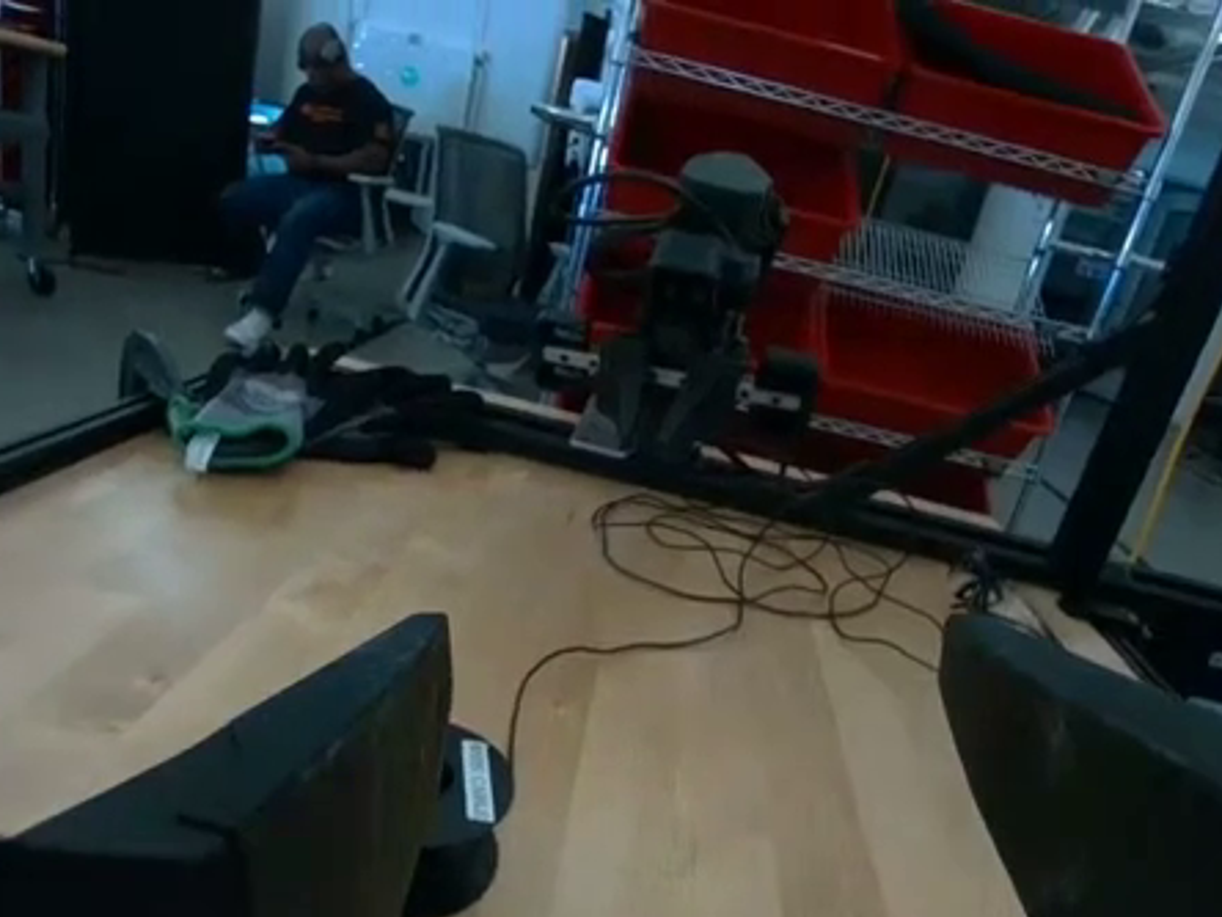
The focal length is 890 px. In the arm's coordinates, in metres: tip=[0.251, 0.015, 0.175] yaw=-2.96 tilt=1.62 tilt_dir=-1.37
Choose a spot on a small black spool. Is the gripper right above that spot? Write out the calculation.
Small black spool: at (458, 857)
Spot straight below the gripper: below the image
Error right in the image ≈ -0.029 m
Error up in the image ≈ 0.142 m
Image right, in the arm's axes = (cos(yaw), sin(yaw)) = (cos(-2.96), sin(-2.96)) = (-0.984, -0.181)
Image up, in the arm's axes = (-sin(yaw), cos(yaw)) = (0.181, -0.984)
Move = error right × image right + error up × image up = -0.029 × (-0.984, -0.181) + 0.142 × (0.181, -0.984) = (0.054, -0.134) m
Goal = tip + move = (0.251, 0.015) + (0.054, -0.134) = (0.305, -0.119) m
Length of the move = √(0.054² + (-0.134)²) = 0.144 m
Lined up (within 0.02 m)? 0.144 ≥ 0.02, so no
